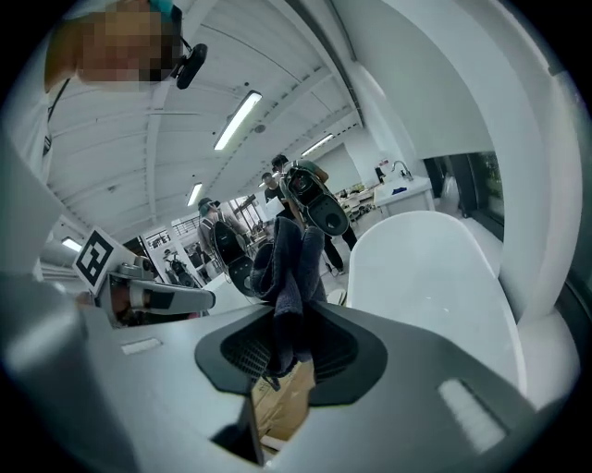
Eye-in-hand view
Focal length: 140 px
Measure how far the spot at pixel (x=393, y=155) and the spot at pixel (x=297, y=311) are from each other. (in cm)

269.2 cm.

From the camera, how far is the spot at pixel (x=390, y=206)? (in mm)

1054 mm.

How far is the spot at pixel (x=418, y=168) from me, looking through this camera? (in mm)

1279 mm.

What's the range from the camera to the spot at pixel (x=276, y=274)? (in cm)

10.2 cm.

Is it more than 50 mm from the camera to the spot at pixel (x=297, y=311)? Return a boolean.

True

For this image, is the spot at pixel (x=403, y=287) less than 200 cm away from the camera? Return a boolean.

True

